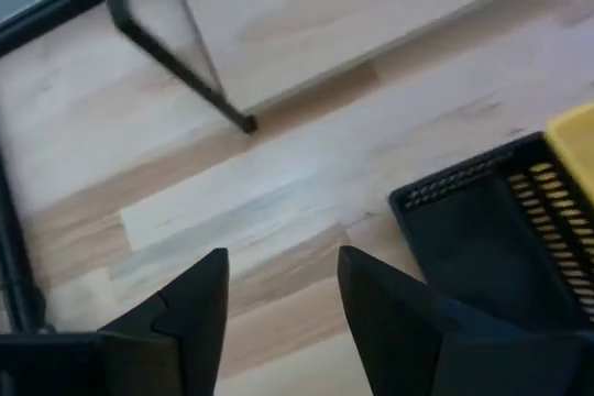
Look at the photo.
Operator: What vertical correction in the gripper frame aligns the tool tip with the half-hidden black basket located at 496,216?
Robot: 2.0 inches down.
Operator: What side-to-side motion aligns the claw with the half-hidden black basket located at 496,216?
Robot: 7.3 inches right.
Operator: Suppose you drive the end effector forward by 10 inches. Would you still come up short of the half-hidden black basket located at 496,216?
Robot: No.
